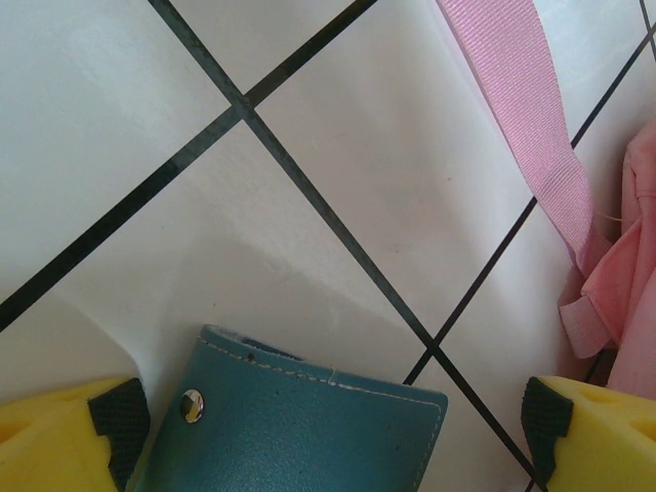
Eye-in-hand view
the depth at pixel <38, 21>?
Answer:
76 millimetres
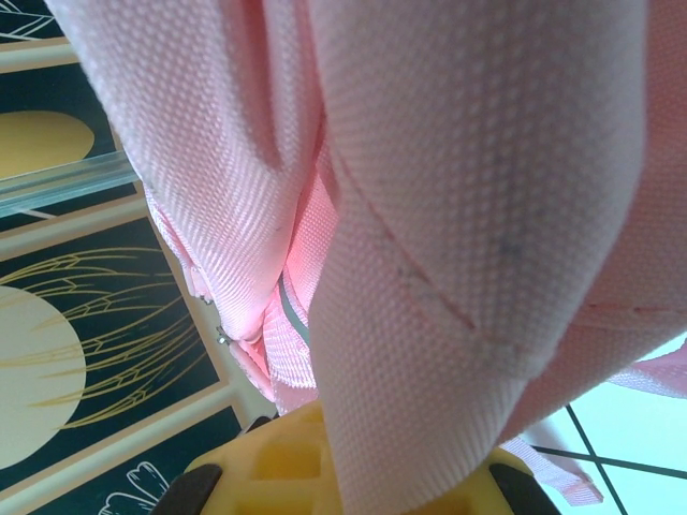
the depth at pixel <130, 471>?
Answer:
616 millimetres
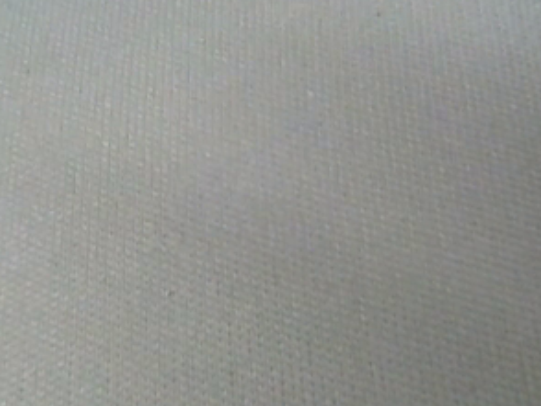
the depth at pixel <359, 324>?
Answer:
65 millimetres
